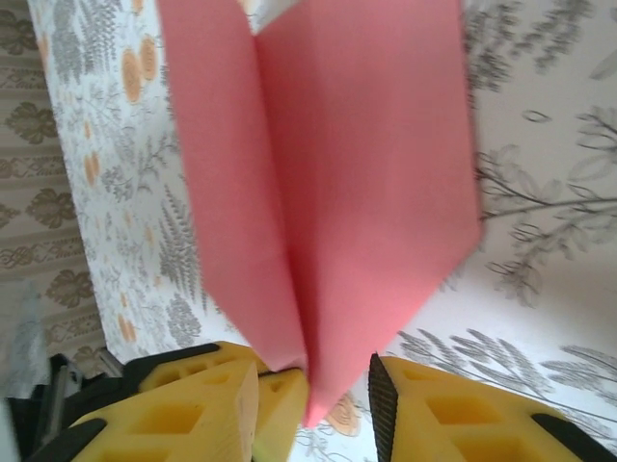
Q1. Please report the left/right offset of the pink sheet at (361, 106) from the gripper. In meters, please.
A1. Right by 0.016 m.

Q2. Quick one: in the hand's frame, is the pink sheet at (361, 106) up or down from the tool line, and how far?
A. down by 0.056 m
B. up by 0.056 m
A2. B

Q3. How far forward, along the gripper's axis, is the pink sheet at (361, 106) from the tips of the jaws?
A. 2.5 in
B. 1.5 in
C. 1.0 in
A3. A

